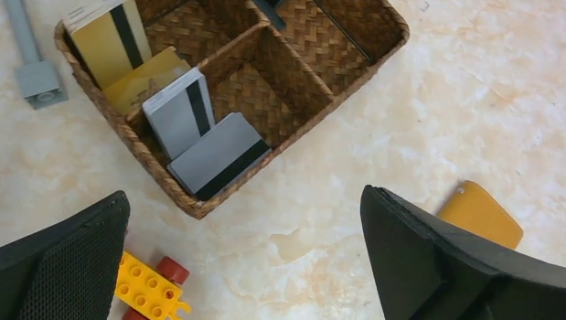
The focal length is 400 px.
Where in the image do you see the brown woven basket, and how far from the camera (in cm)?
(391, 22), 38.1 cm

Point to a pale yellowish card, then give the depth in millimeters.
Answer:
(105, 41), 318 millimeters

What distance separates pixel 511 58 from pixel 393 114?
0.187m

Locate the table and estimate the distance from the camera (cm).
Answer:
(496, 64), 49.4 cm

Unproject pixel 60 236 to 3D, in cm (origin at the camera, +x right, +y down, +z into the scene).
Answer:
(-5.5, 1.9, 9.3)

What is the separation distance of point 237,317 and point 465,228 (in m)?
0.244

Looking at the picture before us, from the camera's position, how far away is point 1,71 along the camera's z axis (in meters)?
0.345

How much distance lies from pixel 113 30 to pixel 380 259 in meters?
0.288

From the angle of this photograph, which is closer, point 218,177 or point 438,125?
point 218,177

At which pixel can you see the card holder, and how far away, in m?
(481, 213), 0.421 m

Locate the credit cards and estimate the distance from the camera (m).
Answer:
(178, 113), 0.317 m

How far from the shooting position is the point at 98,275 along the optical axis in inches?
4.39

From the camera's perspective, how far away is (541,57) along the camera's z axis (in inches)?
20.28

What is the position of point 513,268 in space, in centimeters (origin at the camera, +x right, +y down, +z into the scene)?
(4.7, 2.2, 8.6)

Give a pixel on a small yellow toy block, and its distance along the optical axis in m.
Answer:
(150, 292), 0.312 m

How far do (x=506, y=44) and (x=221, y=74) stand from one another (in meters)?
0.365

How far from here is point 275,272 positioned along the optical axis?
370 millimetres

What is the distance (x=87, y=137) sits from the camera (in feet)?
1.156

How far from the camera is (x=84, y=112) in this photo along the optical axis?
0.357 m

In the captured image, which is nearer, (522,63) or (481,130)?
(481,130)

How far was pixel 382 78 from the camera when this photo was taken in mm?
448

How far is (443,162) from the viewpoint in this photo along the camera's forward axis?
0.443 metres

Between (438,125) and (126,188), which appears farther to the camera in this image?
(438,125)
